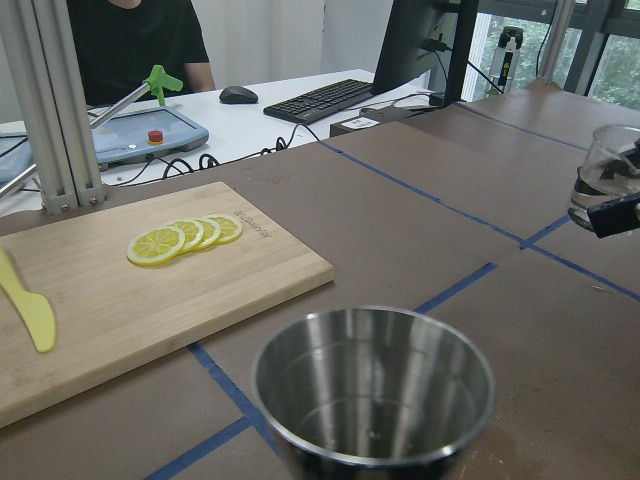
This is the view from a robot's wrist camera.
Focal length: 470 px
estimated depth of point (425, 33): 104.5 cm
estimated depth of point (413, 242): 55.4 cm
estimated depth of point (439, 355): 19.4 cm
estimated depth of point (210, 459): 30.9 cm
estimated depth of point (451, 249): 54.5 cm
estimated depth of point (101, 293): 41.7 cm
